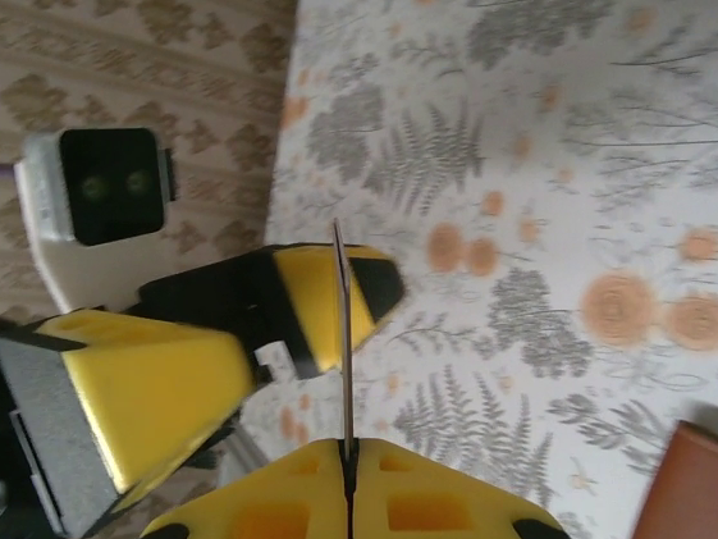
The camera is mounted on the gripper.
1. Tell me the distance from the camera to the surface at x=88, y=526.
approximately 12.4 centimetres
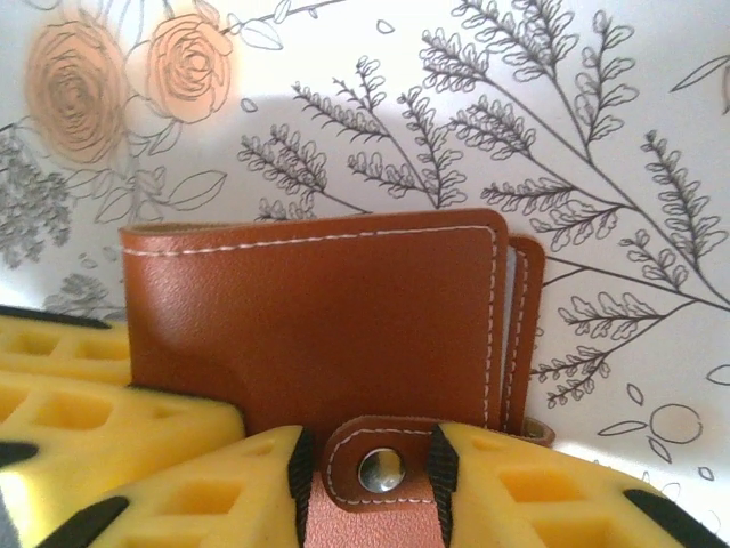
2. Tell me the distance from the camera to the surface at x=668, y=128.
approximately 8.1 centimetres
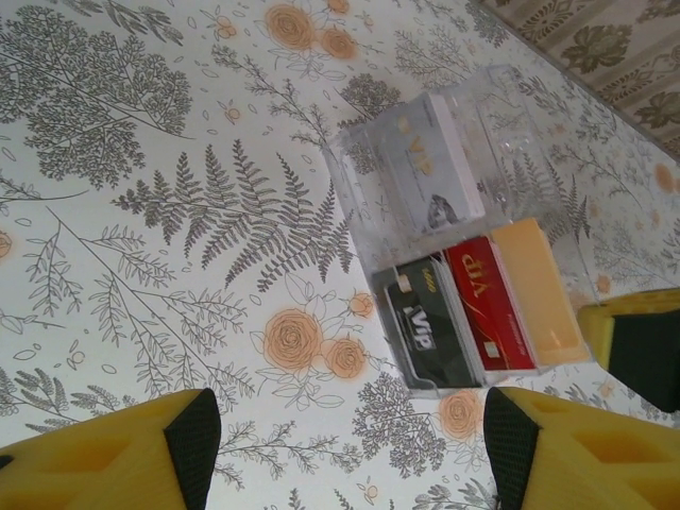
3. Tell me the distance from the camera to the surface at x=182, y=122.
approximately 27.0 centimetres
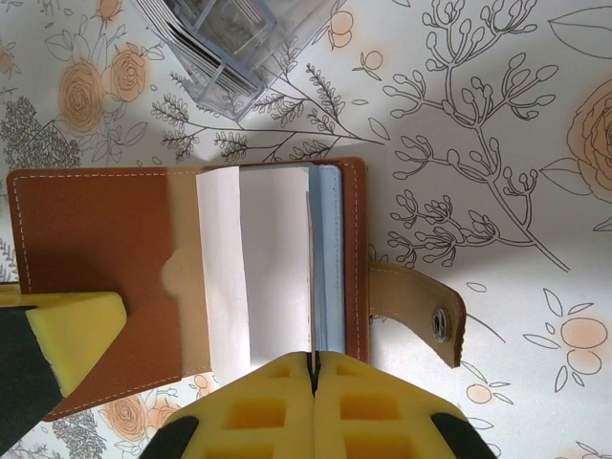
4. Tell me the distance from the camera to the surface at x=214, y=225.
approximately 14.3 centimetres
